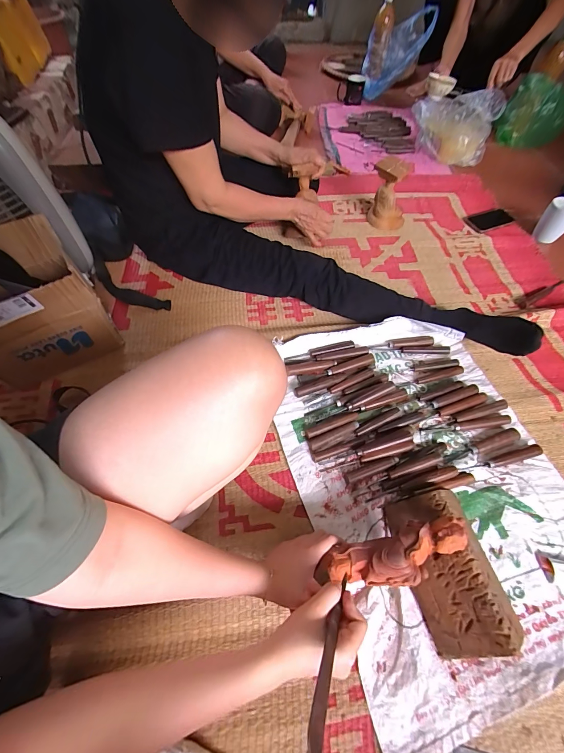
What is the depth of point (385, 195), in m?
0.869
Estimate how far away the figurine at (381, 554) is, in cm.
43.0
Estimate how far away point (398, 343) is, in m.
0.720
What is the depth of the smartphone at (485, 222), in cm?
102.1
